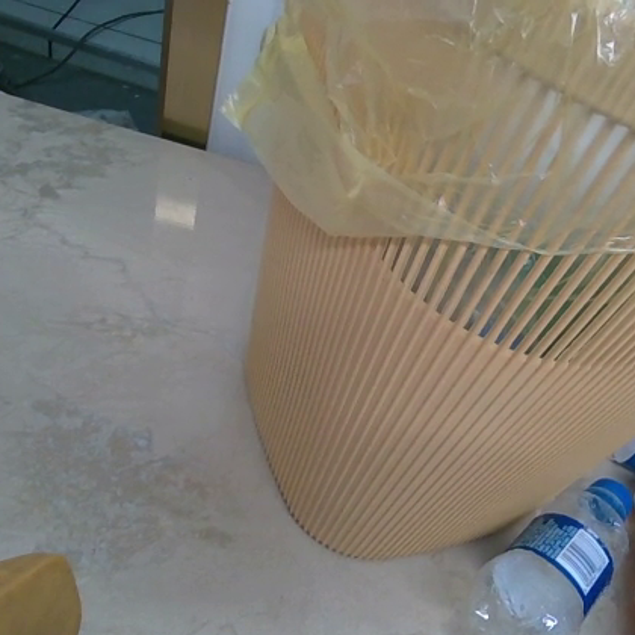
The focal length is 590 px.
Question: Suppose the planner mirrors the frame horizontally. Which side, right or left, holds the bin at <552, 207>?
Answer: left

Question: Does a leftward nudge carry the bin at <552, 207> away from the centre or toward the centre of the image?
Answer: toward the centre

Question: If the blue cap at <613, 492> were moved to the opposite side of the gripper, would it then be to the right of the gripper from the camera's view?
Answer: no

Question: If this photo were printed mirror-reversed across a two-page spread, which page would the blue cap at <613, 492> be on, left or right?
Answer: left

